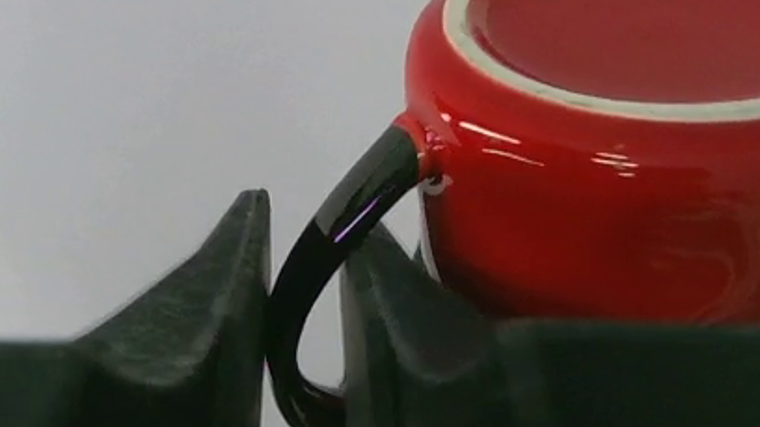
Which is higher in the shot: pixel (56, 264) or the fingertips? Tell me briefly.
The fingertips are higher in the shot.

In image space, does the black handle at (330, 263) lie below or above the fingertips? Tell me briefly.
The black handle at (330, 263) appears below the fingertips in the image.

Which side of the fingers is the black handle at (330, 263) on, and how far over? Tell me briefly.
Just about 4 millimetres right.

